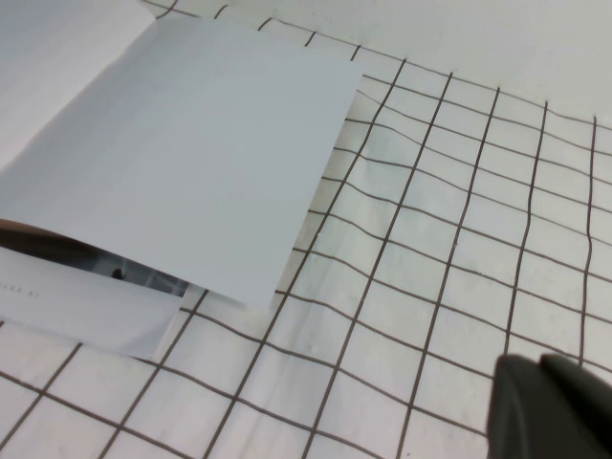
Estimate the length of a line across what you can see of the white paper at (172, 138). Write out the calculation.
Actual size ~ 19.3 cm
Endpoints: (72, 103), (314, 188)
Apparent size = sqrt((314 - 72)**2 + (188 - 103)**2) = 256 px
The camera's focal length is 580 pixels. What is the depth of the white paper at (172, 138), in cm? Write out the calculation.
Depth = focal length * actual size / apparent size = 580 * 19.3 / 256 = 43.7 cm
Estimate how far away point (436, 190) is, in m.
0.460
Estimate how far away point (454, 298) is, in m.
0.392
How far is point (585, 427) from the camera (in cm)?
9.0
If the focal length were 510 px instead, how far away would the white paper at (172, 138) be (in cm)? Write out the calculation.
Depth = focal length * actual size / apparent size = 510 * 19.3 / 256 = 38.4 cm
